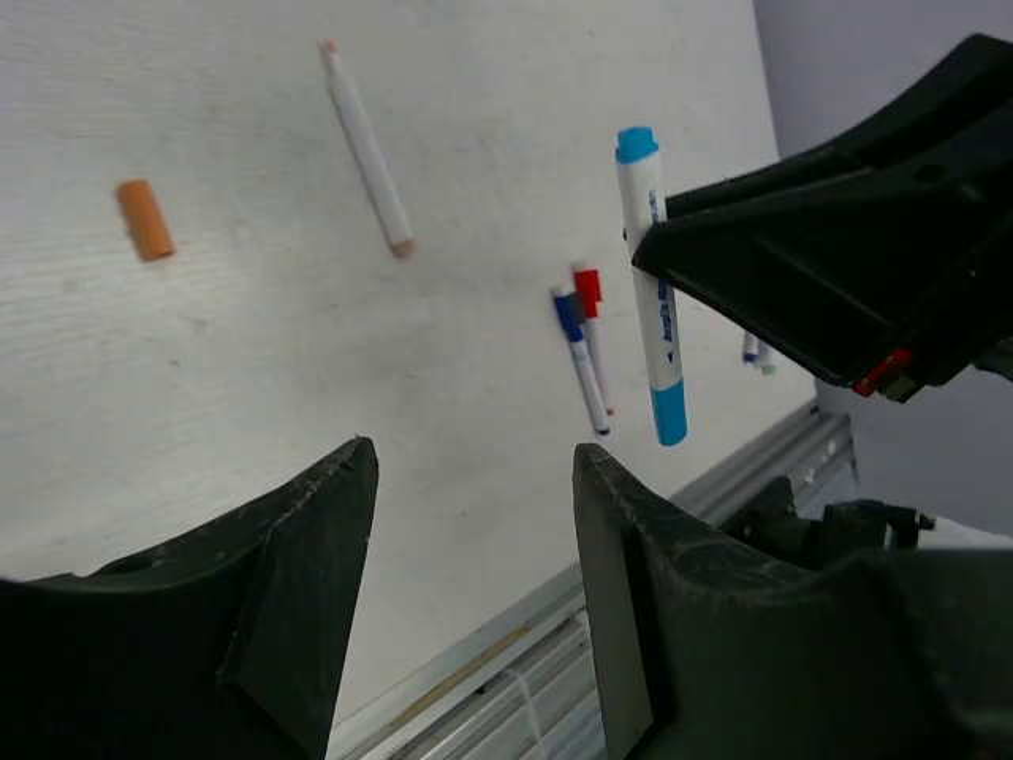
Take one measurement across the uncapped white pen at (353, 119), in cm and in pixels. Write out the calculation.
Physical size: about 11.5 cm
Endpoints: (323, 41), (406, 255)
Size in pixels = sqrt((406 - 323)^2 + (255 - 41)^2) = 230 px
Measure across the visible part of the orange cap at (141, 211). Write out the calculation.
Physical size: about 3.2 cm
Endpoints: (130, 181), (159, 258)
Size in pixels = sqrt((159 - 130)^2 + (258 - 181)^2) = 82 px
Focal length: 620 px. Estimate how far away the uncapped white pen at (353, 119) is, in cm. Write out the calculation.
Depth = focal length * physical size / size in pixels = 620 * 11.5 / 230 = 31.0 cm
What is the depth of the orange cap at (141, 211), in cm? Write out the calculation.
Depth = focal length * physical size / size in pixels = 620 * 3.2 / 82 = 24.2 cm
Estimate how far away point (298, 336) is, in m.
0.30
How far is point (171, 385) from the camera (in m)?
0.26
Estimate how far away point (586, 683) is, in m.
0.43
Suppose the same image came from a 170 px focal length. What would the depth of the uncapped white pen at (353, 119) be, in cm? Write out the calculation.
Depth = focal length * physical size / size in pixels = 170 * 11.5 / 230 = 8.5 cm
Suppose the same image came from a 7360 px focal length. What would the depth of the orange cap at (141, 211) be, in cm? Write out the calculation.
Depth = focal length * physical size / size in pixels = 7360 * 3.2 / 82 = 287.2 cm
